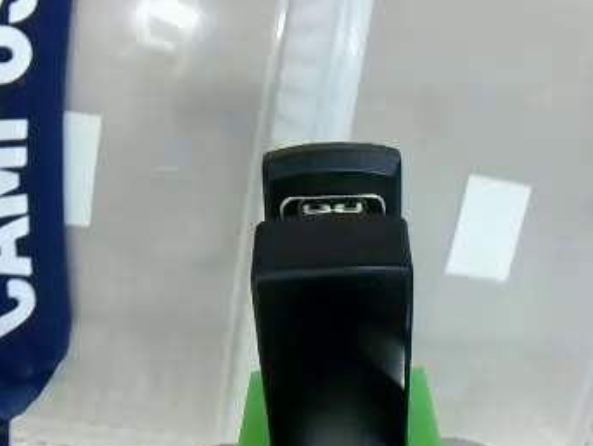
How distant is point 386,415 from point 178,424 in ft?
0.736

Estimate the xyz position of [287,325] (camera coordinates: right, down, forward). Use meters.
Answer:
(-0.001, 0.017, 0.101)

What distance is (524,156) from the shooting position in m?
0.295

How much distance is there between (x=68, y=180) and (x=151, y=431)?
134 millimetres

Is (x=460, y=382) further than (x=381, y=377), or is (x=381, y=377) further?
(x=460, y=382)

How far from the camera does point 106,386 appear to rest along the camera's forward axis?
0.297 metres

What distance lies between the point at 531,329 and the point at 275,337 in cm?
25.7

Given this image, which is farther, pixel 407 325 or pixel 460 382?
pixel 460 382

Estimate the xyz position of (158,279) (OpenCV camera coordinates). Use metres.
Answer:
(-0.064, 0.026, 0.287)

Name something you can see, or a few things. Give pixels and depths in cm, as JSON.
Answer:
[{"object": "black stapler", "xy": [334, 360], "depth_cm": 10.3}]

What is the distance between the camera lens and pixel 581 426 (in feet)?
1.092

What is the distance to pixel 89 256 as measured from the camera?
28.0cm

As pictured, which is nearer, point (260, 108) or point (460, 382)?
point (260, 108)

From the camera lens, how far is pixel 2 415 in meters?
0.216

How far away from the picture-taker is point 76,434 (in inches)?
11.70

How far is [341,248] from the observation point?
0.100 metres

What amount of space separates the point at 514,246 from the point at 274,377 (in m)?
0.232

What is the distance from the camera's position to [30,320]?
0.258 metres
